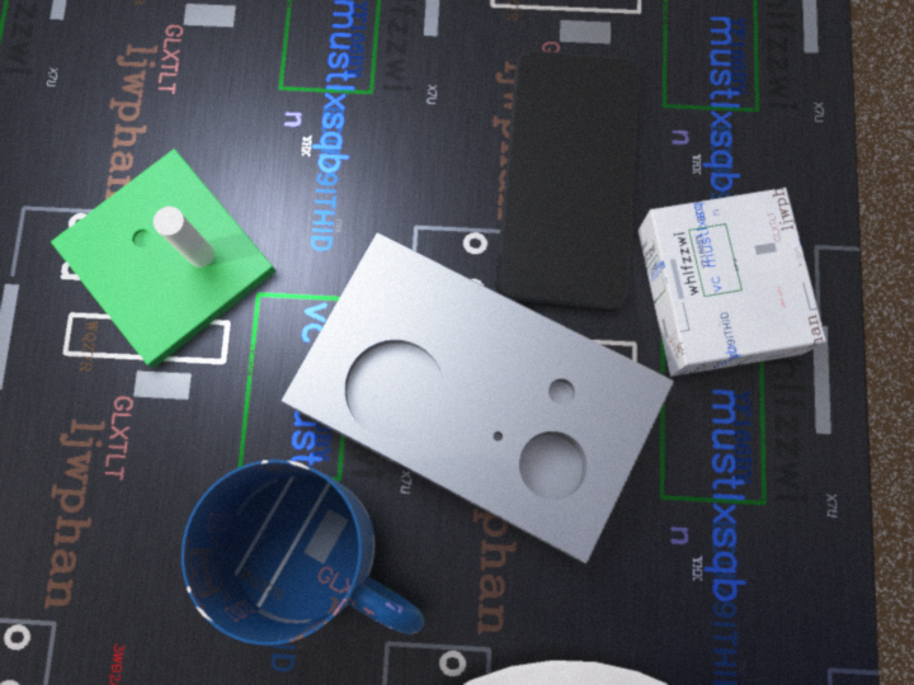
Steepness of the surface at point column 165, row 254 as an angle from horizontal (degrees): 0
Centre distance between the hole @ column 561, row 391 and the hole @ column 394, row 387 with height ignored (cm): 8.1
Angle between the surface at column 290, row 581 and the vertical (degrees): 90
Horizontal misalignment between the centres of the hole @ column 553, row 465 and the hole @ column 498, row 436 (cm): 2.9
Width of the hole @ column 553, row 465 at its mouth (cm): 3.2
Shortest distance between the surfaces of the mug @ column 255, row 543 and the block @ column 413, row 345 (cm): 2.1
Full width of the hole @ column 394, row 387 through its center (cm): 4.9
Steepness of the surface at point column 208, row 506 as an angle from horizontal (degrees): 89
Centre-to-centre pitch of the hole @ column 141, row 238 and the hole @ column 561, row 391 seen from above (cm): 23.3
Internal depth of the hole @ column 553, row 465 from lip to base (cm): 1.8
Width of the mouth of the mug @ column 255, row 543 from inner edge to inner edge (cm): 7.3
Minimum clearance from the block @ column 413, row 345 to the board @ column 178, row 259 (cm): 4.4
